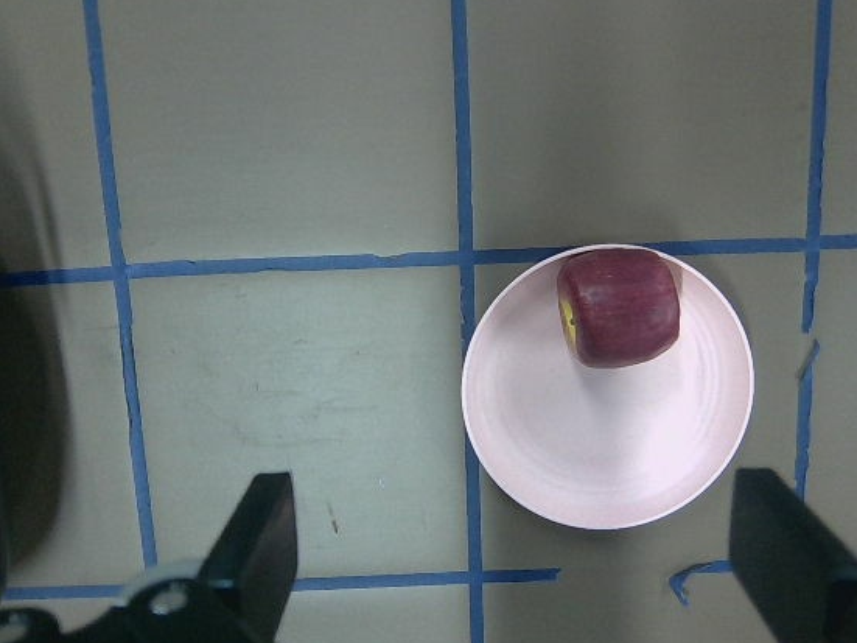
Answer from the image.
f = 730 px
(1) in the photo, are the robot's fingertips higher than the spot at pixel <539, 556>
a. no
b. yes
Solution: b
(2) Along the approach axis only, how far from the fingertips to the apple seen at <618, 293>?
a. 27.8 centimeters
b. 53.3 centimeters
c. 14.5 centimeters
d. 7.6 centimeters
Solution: a
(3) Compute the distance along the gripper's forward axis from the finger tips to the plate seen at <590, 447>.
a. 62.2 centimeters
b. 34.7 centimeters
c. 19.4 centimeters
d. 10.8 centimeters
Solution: b
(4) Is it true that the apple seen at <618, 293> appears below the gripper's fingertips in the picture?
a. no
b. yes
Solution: a
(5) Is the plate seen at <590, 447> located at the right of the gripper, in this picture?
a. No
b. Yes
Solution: b
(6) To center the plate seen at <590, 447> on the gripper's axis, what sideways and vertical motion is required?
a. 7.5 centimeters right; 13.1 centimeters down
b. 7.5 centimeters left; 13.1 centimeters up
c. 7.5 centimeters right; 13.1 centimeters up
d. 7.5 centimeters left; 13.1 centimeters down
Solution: a
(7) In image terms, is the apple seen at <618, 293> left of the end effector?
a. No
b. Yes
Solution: a
